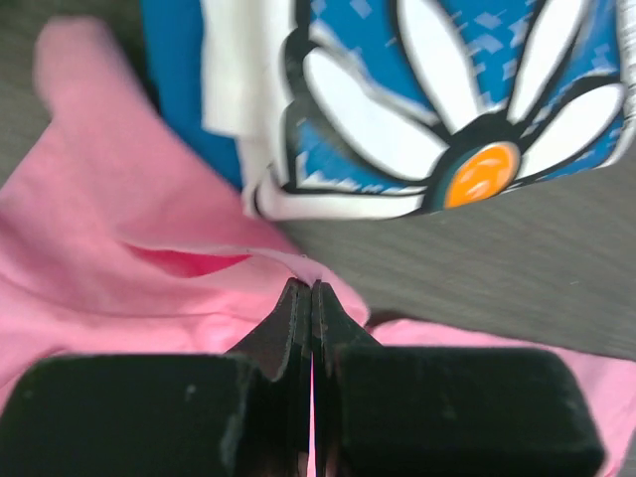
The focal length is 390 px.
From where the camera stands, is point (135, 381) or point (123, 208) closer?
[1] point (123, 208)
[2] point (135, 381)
[2] point (135, 381)
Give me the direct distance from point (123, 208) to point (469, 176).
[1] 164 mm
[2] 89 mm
[1] 164 mm
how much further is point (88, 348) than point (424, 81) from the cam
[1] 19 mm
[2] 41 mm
[2] 41 mm
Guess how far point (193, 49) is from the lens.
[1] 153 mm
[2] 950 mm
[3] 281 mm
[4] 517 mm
[1] 153 mm
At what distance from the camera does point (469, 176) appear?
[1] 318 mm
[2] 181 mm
[2] 181 mm
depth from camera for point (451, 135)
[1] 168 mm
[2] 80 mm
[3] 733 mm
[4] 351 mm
[1] 168 mm
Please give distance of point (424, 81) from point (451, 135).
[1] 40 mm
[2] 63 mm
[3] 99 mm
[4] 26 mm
[4] 26 mm
